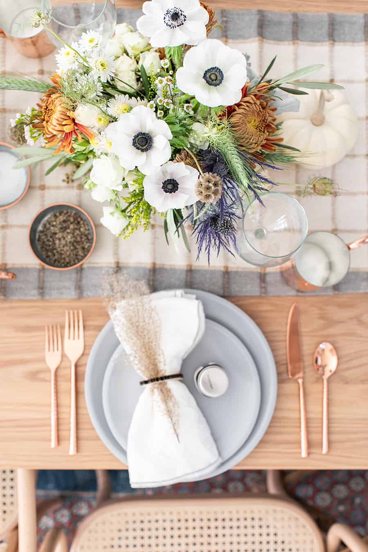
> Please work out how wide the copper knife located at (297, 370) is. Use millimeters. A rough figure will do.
21
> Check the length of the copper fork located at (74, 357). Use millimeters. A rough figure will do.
210
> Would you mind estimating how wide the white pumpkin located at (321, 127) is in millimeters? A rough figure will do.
116
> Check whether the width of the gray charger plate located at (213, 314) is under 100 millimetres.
no
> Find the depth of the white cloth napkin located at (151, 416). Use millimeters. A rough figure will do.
891
